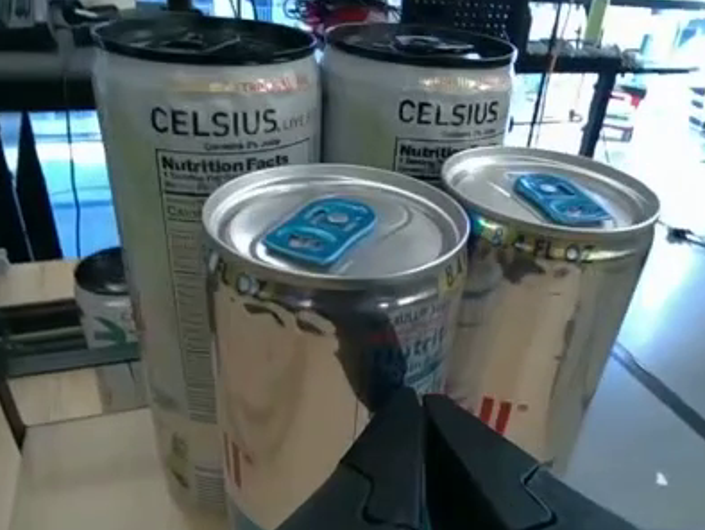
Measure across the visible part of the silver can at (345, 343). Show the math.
Actual span: about 5.0 cm
Edges: (217, 353), (451, 336)
Span in the image = sqrt((451 - 217)^2 + (353 - 336)^2) = 235 px
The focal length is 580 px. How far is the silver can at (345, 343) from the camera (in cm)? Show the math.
Depth = focal length * actual span / span in the image = 580 * 5.0 / 235 = 12.3 cm
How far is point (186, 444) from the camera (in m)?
0.190
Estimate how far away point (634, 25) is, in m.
3.587
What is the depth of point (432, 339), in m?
0.117
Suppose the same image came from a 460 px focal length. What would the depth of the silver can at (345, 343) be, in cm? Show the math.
Depth = focal length * actual span / span in the image = 460 * 5.0 / 235 = 9.8 cm
